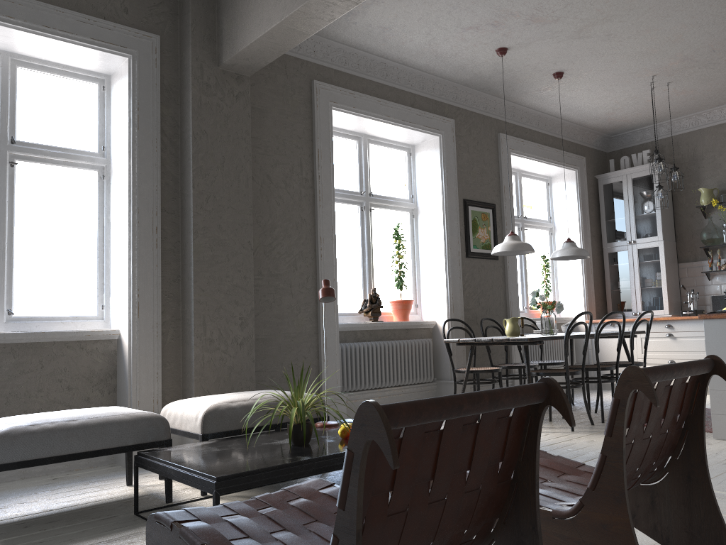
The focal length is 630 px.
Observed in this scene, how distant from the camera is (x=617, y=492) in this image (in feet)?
5.20

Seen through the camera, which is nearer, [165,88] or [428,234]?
[165,88]

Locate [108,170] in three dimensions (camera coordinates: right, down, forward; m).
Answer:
(-2.04, -0.73, 4.54)

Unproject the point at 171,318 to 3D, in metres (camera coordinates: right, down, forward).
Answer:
(-1.52, 0.32, 4.37)

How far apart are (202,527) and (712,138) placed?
7.82m

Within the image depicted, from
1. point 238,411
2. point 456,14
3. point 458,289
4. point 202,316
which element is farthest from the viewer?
point 458,289

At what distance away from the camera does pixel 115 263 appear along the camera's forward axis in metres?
4.39

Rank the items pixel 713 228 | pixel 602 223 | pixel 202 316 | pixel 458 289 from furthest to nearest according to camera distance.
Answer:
pixel 602 223
pixel 713 228
pixel 458 289
pixel 202 316

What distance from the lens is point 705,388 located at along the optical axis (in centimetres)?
190

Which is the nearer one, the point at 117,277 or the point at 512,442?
the point at 512,442

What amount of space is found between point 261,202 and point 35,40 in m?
1.82

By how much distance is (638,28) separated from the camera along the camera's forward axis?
5.35 meters

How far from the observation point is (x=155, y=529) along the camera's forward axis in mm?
1618

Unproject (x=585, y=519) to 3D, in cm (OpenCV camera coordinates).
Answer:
(51, 65, 165)

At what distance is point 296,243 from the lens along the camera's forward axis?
16.8 ft

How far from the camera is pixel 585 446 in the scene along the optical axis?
4231 mm

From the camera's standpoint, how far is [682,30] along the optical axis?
5.41 m

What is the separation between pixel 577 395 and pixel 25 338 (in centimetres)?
557

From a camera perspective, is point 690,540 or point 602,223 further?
point 602,223

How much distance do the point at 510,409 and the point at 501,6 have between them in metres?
4.33

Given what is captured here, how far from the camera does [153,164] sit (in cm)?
436

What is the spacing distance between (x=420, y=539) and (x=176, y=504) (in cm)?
228

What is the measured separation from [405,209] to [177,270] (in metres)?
2.74
